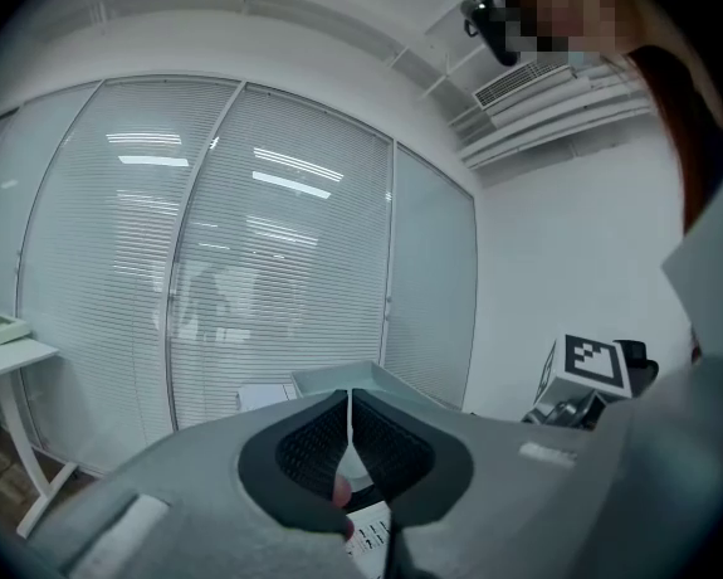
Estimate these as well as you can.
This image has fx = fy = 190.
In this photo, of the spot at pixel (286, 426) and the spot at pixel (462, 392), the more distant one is the spot at pixel (462, 392).
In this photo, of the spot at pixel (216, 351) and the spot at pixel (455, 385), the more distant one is the spot at pixel (455, 385).
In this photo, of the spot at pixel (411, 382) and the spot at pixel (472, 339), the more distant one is the spot at pixel (472, 339).
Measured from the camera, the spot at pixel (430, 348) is 1.27m away.
